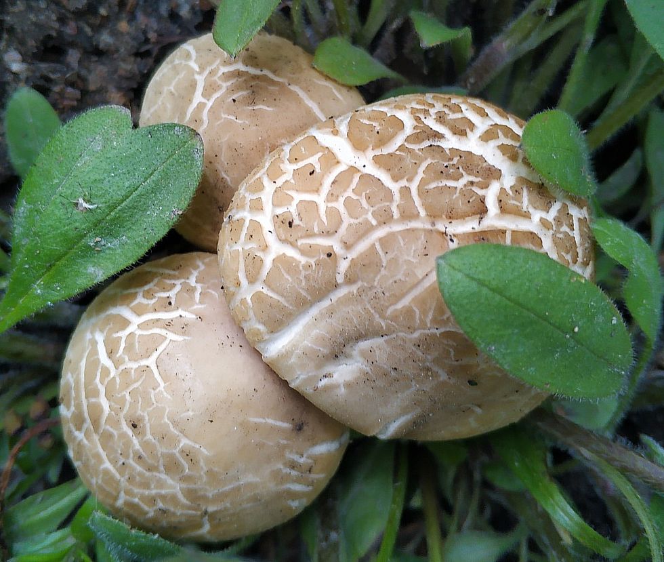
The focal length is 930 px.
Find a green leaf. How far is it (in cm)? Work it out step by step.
Location: (536, 318)
Endpoints: (440, 256), (623, 375)
Span in pixels = sqrt((623 - 440)^2 + (375 - 256)^2) = 218 px
Physical span ≈ 3.0 cm
Distance = focal length * physical span / span in pixels = 930 * 3.0 / 218 = 12.8 cm
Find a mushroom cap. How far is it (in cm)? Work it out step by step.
Location: (381, 256)
Endpoints: (326, 411), (459, 96)
Span in pixels = sqrt((459 - 326)^2 + (411 - 96)^2) = 342 px
Physical span ≈ 5.2 cm
Distance = focal length * physical span / span in pixels = 930 * 5.2 / 342 = 14.1 cm
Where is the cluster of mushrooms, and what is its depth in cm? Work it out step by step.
Location: (300, 293)
Endpoints: (113, 509), (467, 98)
Span in pixels = sqrt((467 - 113)^2 + (509 - 98)^2) = 542 px
Physical span ≈ 8.7 cm
Distance = focal length * physical span / span in pixels = 930 * 8.7 / 542 = 14.9 cm
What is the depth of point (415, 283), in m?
0.136
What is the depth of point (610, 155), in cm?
19.8
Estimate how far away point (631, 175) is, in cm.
18.8
